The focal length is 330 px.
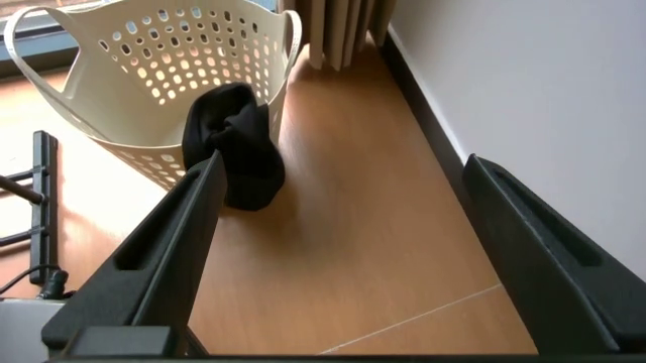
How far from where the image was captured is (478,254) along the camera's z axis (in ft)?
2.497

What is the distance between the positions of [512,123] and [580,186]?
17.0 cm

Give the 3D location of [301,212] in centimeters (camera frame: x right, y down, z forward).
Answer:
(-4.9, 7.4, 79.4)

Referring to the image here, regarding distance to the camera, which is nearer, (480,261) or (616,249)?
(616,249)

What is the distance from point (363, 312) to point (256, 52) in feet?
2.025

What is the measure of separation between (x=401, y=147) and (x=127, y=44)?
26.80 inches

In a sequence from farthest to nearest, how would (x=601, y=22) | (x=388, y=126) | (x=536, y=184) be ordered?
(x=388, y=126), (x=536, y=184), (x=601, y=22)

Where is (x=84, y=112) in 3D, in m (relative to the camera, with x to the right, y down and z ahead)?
(-0.426, -0.124, 0.580)

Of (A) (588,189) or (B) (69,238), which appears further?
(B) (69,238)

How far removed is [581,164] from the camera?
0.513m

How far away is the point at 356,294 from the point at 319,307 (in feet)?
0.280

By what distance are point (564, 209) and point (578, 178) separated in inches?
2.56

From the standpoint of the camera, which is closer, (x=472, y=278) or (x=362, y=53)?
(x=472, y=278)

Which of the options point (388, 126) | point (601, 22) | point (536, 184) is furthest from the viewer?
point (388, 126)

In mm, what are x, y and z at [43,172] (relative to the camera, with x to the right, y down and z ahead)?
(-673, -21, 782)

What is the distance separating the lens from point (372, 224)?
787mm

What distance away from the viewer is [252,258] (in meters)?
0.740

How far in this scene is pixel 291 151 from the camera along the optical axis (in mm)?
867

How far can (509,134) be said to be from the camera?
64.6 cm

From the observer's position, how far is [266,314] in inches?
27.24

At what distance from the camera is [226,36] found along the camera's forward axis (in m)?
0.743

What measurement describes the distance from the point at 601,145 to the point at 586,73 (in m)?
0.108

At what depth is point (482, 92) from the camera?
691mm
